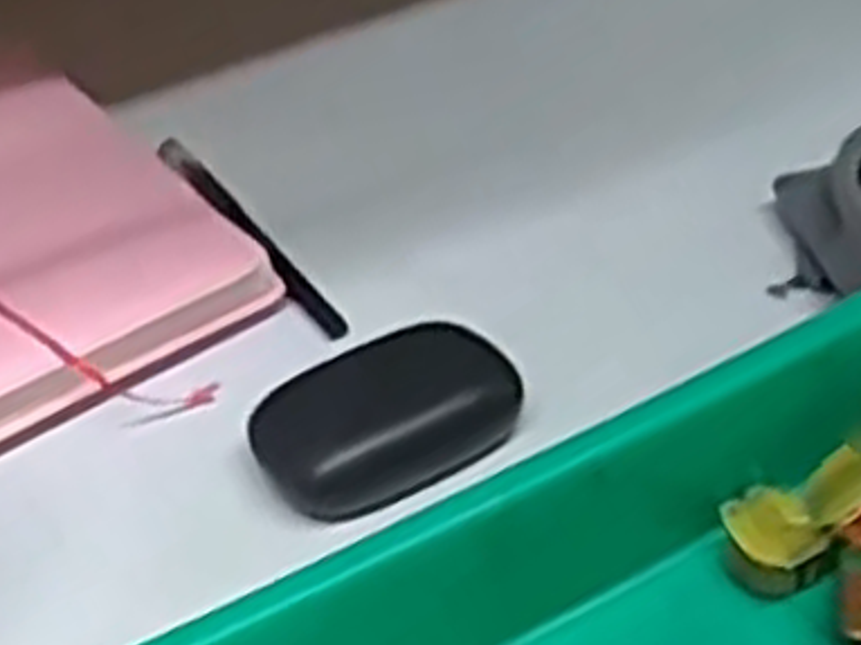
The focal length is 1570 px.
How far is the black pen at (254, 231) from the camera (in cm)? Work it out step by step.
Edges: (164, 141), (344, 337)
Physical span across the view ≈ 10.4 cm
Span in pixels = √((344 - 164)² + (337 - 141)²) = 266 px
Distance = focal length · physical span / span in pixels = 1570 · 10.4 / 266 = 61.4 cm
